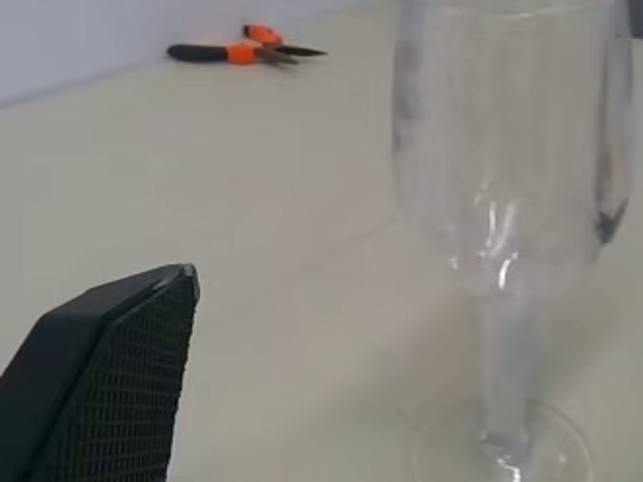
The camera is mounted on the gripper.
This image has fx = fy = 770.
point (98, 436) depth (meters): 0.07
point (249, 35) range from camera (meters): 0.77
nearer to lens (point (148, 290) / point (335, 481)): point (148, 290)
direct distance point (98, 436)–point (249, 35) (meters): 0.74
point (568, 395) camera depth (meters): 0.30
